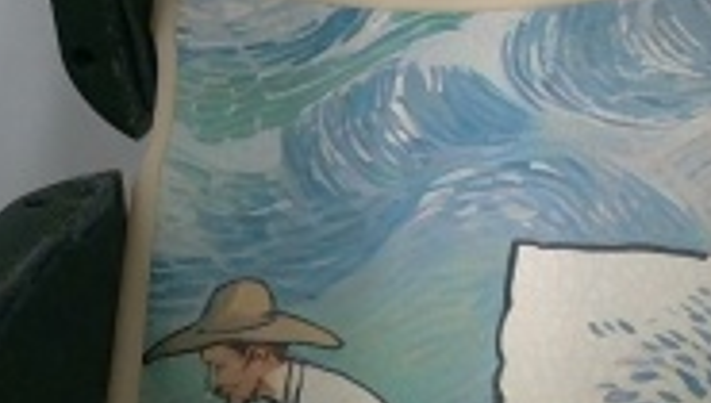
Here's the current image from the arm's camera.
- How far off is pixel column 109, row 143 from whoever took this picture?
- 8.6 inches
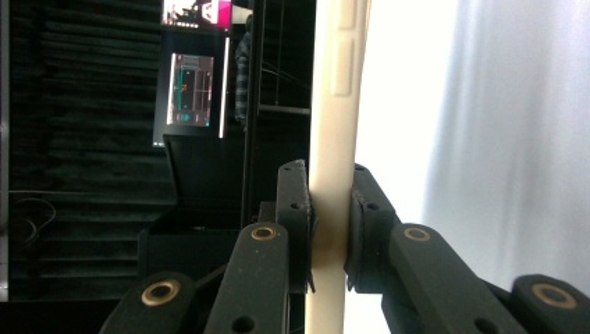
- How far off is the black box-shaped case @ column 188, row 208 from whoever took this picture?
- 60.8 inches
